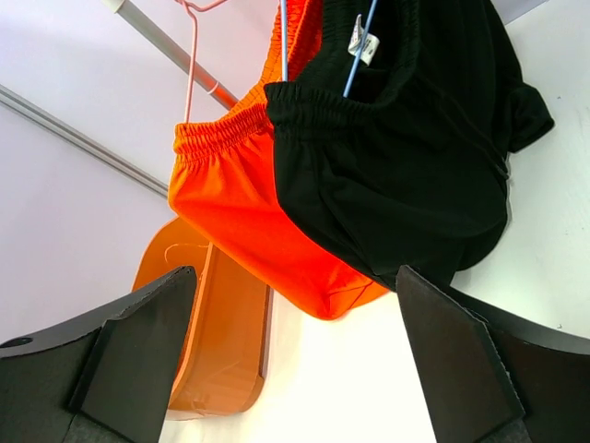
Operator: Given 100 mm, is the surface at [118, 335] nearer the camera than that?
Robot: yes
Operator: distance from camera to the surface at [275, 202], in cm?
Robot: roughly 48.9 cm
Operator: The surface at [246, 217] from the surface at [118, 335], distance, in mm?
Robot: roughly 402 mm
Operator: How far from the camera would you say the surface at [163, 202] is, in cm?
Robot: roughly 111.0 cm
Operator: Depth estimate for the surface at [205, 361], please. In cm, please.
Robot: roughly 51.4 cm
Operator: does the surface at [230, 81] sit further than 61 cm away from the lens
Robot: yes
